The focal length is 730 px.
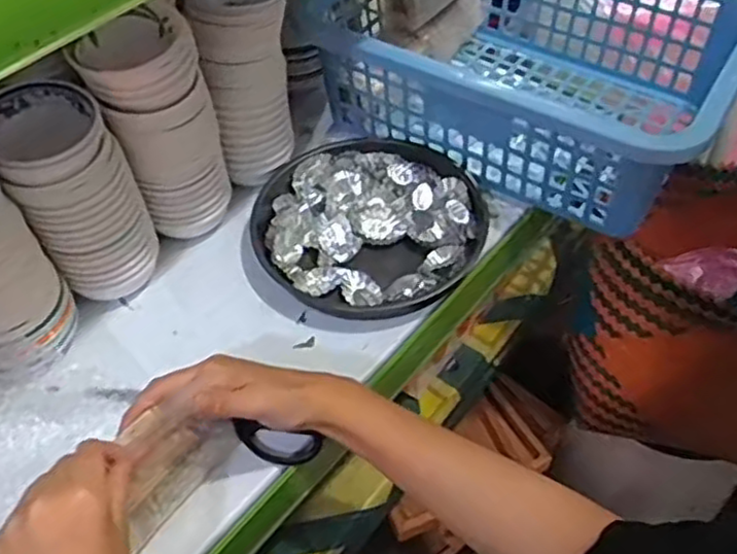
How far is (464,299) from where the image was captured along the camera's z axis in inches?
26.88

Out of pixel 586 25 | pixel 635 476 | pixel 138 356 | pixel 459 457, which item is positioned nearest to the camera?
pixel 459 457

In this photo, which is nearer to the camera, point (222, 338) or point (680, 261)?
point (222, 338)

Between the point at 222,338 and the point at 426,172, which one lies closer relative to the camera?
the point at 222,338

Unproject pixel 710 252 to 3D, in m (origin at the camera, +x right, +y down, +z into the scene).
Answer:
(0.407, -0.029, 0.847)

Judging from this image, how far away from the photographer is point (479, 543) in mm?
503

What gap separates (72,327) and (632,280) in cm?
51.6

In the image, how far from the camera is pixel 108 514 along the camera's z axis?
0.42 meters

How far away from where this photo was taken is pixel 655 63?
81.8cm

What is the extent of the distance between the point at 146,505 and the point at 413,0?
1.854 feet

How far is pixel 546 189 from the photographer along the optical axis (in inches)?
27.42

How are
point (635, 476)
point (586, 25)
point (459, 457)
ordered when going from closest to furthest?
point (459, 457) < point (586, 25) < point (635, 476)

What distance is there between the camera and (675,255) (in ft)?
2.83

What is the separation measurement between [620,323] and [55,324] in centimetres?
53.7

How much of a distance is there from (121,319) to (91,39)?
23.3 cm

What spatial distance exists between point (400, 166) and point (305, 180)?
0.319ft

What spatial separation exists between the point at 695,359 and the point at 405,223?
31.6cm

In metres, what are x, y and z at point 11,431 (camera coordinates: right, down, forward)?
(-0.273, 0.119, 0.576)

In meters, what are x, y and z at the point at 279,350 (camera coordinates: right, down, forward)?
(-0.076, 0.063, 0.632)

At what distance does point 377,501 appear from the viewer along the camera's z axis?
678mm

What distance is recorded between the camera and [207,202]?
685 millimetres

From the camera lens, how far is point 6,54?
1.117ft

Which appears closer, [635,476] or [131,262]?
[131,262]
